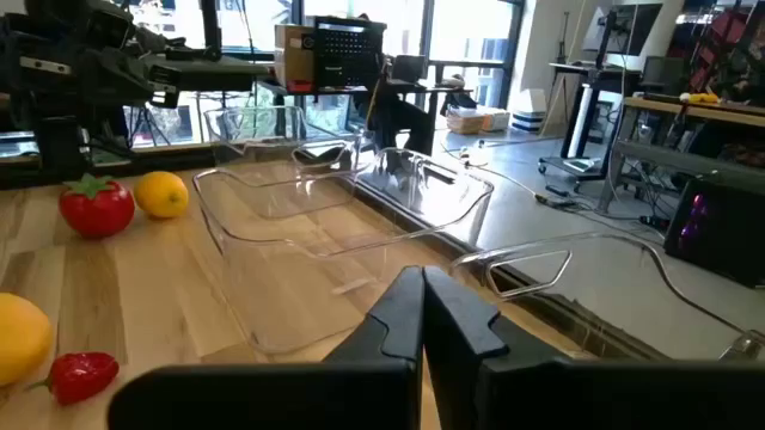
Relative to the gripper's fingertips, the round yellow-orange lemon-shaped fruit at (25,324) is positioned 10 in to the left, 4 in down and 5 in forward.
